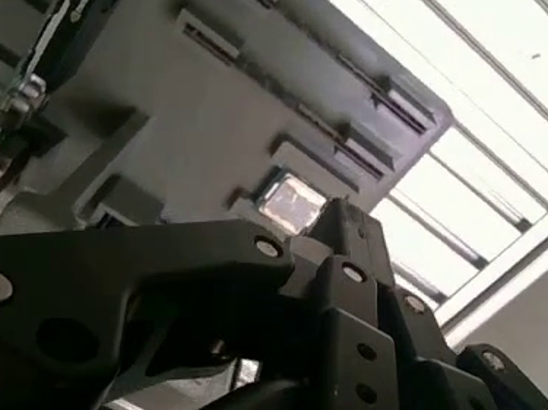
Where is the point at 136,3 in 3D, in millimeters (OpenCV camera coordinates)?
(-73, -108, 328)

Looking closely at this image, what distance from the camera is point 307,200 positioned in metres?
0.359

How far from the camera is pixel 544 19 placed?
316 millimetres

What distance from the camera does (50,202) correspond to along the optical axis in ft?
0.811

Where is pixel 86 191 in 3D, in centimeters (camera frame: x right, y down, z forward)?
(-8.5, -0.6, 27.4)

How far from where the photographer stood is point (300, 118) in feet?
1.140

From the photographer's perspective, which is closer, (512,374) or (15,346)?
(15,346)

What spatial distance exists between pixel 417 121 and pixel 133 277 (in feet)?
0.895

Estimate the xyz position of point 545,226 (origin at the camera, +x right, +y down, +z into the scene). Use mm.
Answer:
(183, 14, 373)

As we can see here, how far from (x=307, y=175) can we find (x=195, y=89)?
83mm

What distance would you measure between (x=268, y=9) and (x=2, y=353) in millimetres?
277

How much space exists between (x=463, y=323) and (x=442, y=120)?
16.1 centimetres

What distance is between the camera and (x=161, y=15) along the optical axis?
0.329 m

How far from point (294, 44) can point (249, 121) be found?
0.175 ft

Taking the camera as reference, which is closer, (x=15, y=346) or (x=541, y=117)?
(x=15, y=346)

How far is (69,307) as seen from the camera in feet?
0.250

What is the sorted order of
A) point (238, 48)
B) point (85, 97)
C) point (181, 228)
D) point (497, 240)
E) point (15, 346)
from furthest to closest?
point (497, 240) > point (85, 97) > point (238, 48) > point (181, 228) > point (15, 346)

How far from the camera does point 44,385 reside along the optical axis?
0.216 feet

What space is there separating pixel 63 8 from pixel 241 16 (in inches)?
3.84

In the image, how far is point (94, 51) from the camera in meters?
0.342

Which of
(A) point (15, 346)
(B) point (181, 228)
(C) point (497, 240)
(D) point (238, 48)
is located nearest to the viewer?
(A) point (15, 346)

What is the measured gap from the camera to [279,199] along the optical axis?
361mm
